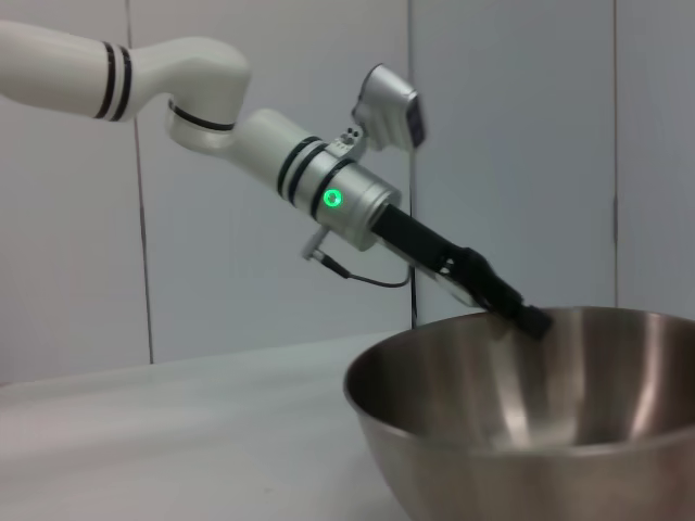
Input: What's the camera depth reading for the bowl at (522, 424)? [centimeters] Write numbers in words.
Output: forty-seven centimetres
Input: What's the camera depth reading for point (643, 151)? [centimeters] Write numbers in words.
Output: sixty-six centimetres
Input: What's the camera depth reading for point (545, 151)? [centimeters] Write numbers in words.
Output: seventy-eight centimetres
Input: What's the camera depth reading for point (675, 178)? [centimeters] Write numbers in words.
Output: sixty-three centimetres
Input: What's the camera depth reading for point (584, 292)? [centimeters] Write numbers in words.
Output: seventy-five centimetres
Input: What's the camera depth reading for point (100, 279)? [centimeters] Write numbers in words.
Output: eighty-five centimetres
